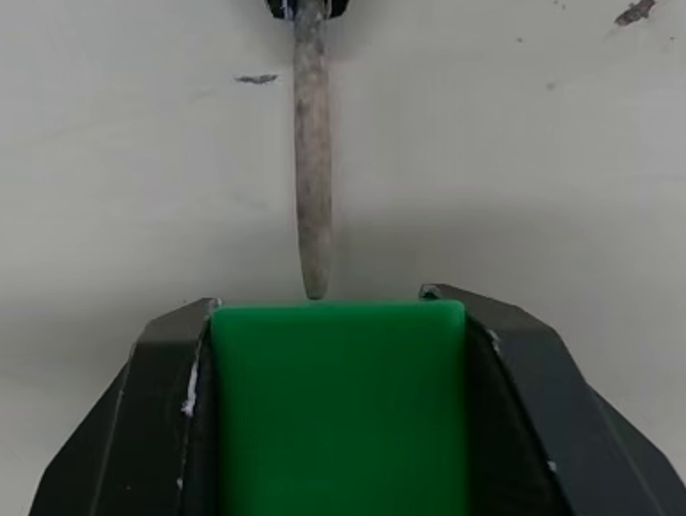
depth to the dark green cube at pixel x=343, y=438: 7.7 cm
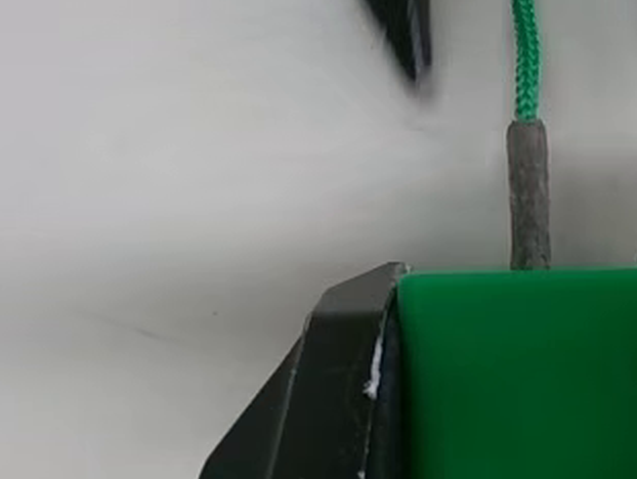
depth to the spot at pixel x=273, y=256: 10.4 cm
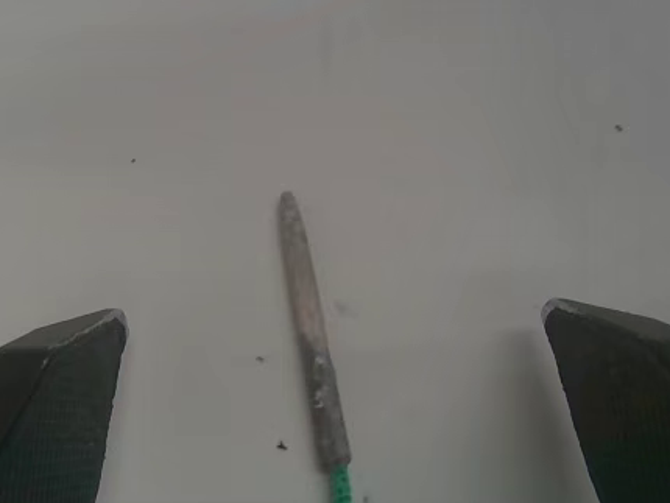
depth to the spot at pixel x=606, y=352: 8.4 cm
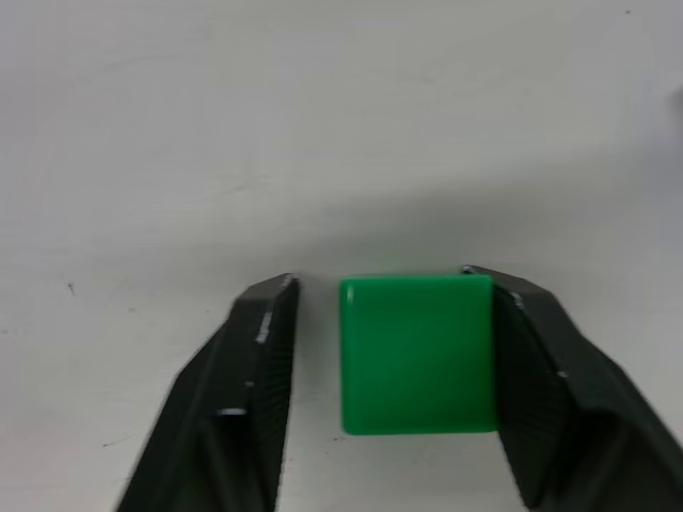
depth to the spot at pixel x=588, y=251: 9.4 cm
